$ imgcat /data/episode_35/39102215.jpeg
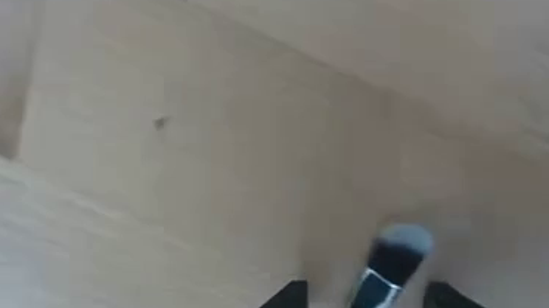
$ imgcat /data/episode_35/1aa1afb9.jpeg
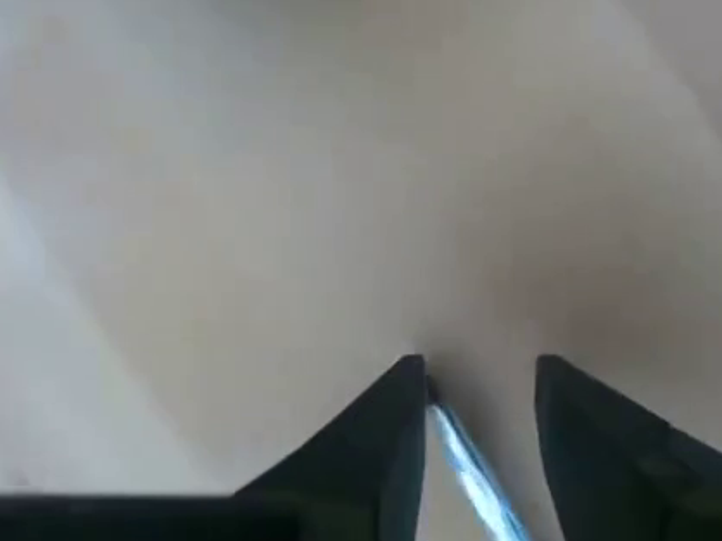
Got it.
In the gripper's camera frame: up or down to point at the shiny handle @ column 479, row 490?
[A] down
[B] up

[A] down

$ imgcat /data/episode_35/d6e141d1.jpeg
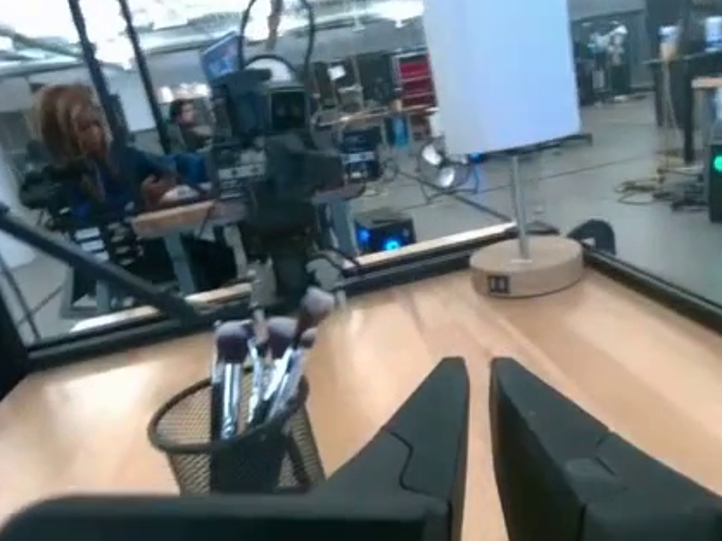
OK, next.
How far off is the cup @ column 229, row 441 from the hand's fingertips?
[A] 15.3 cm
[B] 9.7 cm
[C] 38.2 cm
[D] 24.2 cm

[D] 24.2 cm

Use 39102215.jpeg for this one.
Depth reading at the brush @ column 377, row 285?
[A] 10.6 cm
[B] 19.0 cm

[A] 10.6 cm

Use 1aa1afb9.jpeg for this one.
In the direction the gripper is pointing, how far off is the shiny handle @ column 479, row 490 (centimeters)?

1.0 cm

